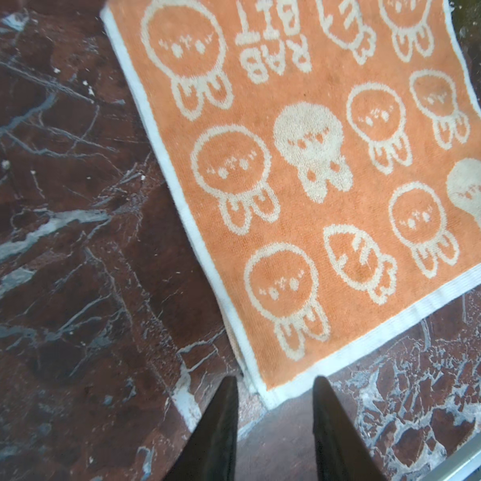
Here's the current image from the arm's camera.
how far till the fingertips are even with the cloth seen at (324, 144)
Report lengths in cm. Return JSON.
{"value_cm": 13.8}
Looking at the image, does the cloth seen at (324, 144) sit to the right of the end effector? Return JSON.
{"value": true}
